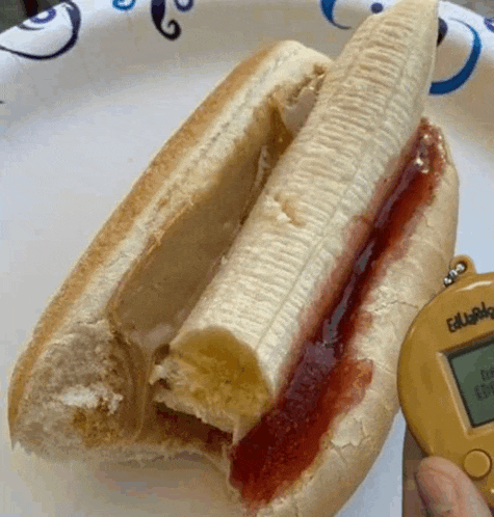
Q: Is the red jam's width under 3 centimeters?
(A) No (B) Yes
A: (B)
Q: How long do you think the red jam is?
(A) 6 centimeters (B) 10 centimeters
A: (B)
